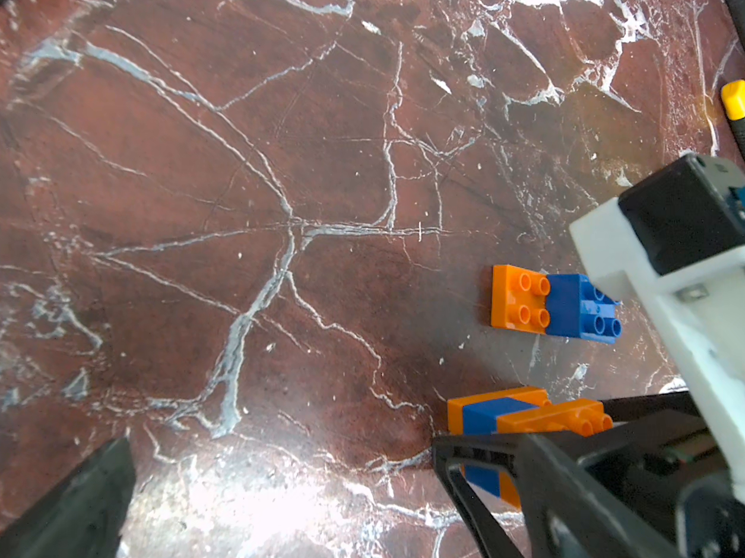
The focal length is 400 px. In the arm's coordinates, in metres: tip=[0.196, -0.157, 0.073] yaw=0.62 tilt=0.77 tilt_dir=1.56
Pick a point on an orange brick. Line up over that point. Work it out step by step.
Orange brick: at (520, 290)
Spot straight below the gripper: (237, 393)
Gap right in the image: about 0.146 m
Gap up in the image: about 0.034 m
Image right, in the arm's axes = (cos(yaw), sin(yaw)) = (cos(0.62), sin(0.62)) = (0.814, 0.581)
Image up, in the arm's axes = (-sin(yaw), cos(yaw)) = (-0.581, 0.814)
Move = gap right * image right + gap up * image up = 0.146 * (0.814, 0.581) + 0.034 * (-0.581, 0.814) = (0.099, 0.113) m
Goal = tip + move = (0.196, -0.157) + (0.099, 0.113) = (0.295, -0.044) m
Distance to move = sqrt(0.099^2 + 0.113^2) = 0.150 m
Lined up to begin with (within 0.02 m)? 0.150 >= 0.02, so no
